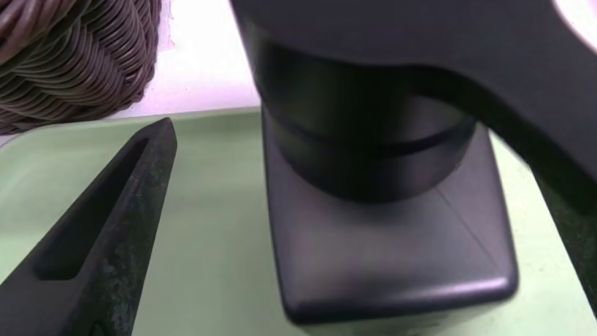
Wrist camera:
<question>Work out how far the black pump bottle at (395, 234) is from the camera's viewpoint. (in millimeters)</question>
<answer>66 millimeters</answer>
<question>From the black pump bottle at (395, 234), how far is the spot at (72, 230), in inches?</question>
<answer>2 inches</answer>
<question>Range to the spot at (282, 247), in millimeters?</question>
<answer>69 millimeters</answer>
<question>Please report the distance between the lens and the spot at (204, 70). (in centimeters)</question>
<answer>21 centimeters</answer>
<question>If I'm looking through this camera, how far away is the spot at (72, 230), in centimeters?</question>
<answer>9 centimeters</answer>
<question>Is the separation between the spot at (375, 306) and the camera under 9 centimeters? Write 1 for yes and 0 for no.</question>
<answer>1</answer>
